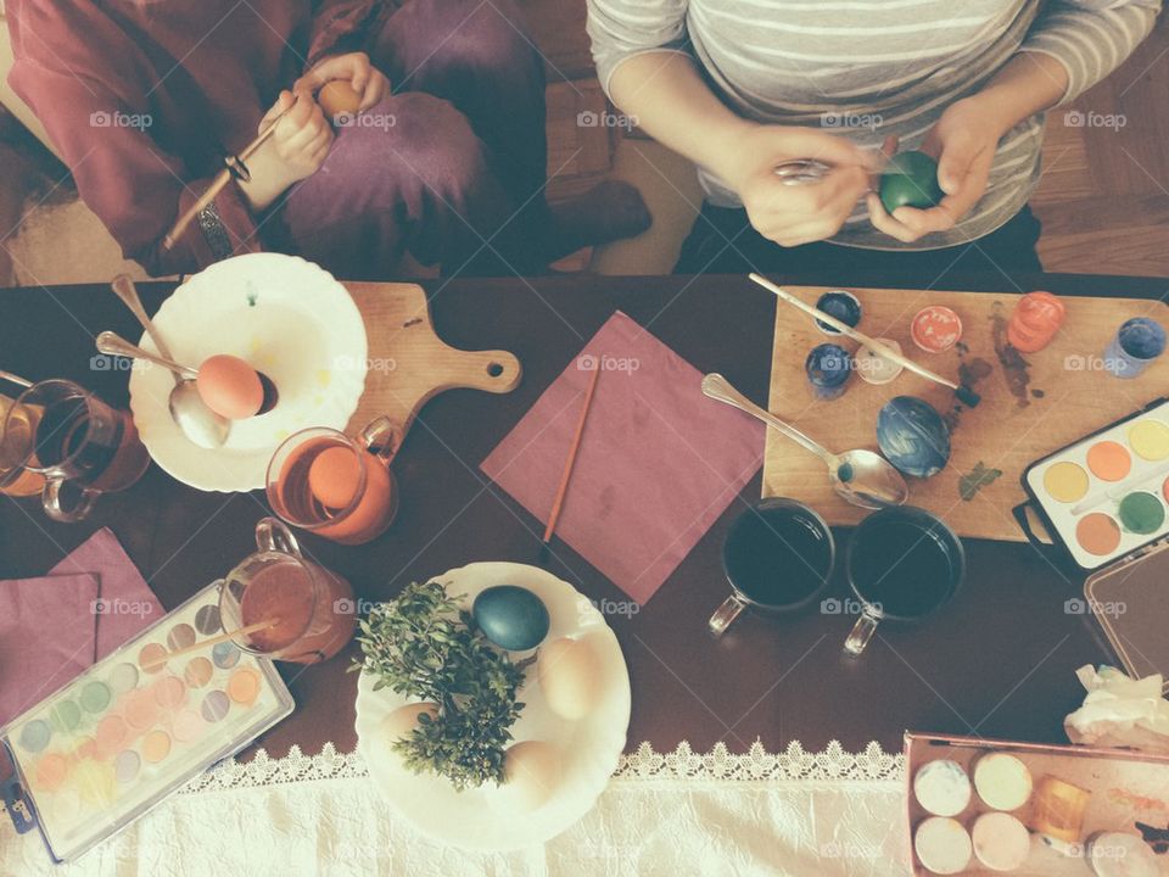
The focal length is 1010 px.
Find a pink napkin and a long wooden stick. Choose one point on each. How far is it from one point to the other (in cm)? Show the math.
Pink napkin: pixel (631, 457), depth: about 80.9 cm
Long wooden stick: pixel (867, 340), depth: about 78.2 cm
Gap across the image: about 20.3 cm
Depth gap = 80.9 - 78.2 = 2.7 cm
Distance = sqrt(gap across the image^2 + depth gap^2) = sqrt(20.3^2 + 2.7^2) = 20.5 cm
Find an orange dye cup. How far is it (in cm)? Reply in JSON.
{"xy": [336, 482], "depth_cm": 75.6}
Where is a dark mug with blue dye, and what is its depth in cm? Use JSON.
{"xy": [901, 569], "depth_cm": 71.1}
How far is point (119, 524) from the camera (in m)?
0.828
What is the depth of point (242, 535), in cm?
81.6
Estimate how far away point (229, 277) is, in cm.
83.3
